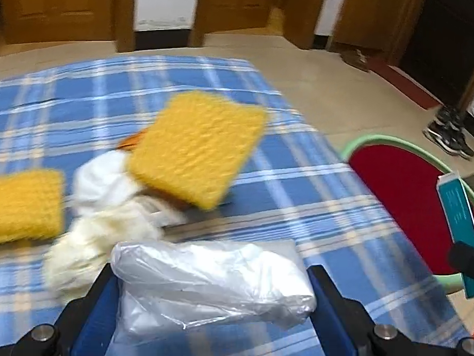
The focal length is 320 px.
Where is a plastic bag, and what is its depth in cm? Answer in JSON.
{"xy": [177, 286], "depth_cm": 10.3}
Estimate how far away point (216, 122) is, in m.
0.202
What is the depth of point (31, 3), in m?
1.501
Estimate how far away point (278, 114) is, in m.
0.367
